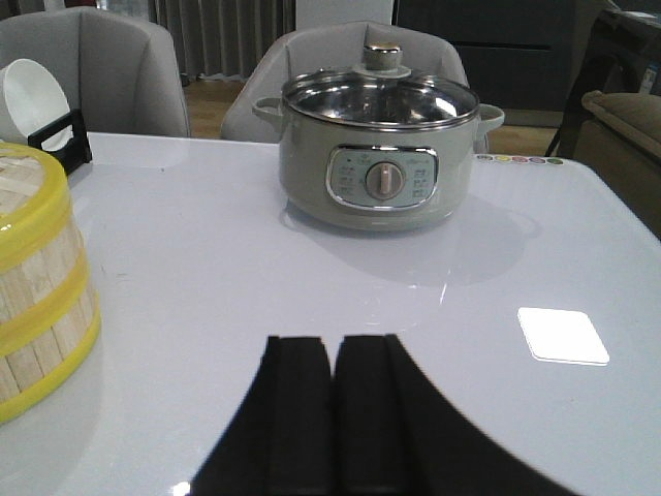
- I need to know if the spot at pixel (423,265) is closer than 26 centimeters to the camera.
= Nope
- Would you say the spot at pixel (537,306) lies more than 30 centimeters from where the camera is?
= Yep
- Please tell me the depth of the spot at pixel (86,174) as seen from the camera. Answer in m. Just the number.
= 0.726
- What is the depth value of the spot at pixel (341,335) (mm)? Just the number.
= 452
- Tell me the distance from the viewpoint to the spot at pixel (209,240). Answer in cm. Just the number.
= 58.9
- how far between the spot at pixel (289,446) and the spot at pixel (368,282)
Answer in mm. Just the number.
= 447
